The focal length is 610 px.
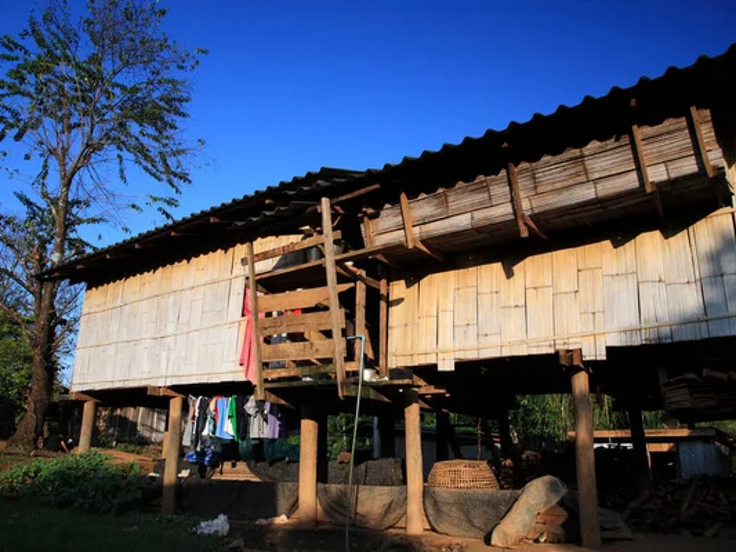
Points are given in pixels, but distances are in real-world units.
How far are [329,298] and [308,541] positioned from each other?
4112 mm

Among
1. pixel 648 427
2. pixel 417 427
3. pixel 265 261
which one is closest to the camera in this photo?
pixel 417 427

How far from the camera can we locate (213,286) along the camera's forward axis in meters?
12.9

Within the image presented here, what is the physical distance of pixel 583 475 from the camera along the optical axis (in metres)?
8.24

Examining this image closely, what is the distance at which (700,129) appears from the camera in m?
7.22

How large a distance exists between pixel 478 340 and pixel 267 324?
11.4 ft

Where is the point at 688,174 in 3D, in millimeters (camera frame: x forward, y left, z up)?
(7213, -3743, 1186)

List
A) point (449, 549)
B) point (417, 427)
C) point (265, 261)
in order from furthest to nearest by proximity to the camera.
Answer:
point (265, 261) > point (417, 427) > point (449, 549)

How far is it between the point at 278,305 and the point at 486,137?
14.3 feet

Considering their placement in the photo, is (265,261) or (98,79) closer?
(265,261)

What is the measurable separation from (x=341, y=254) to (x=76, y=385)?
33.1ft

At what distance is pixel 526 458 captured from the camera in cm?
1394

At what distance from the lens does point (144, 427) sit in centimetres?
3194

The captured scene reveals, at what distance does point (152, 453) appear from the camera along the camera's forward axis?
25.6 meters

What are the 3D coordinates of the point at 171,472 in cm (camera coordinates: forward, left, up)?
(1332, 432, -434)

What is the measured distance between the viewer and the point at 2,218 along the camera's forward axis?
75.5 ft

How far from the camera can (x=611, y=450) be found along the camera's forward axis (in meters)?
14.6

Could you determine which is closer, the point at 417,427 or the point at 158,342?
the point at 417,427

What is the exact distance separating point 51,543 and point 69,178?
1602 centimetres

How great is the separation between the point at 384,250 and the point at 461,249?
120 cm

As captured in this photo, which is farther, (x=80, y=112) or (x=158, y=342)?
(x=80, y=112)

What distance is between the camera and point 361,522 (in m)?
10.7

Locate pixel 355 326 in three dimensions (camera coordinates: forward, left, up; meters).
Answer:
(9.79, 0.20, -0.81)
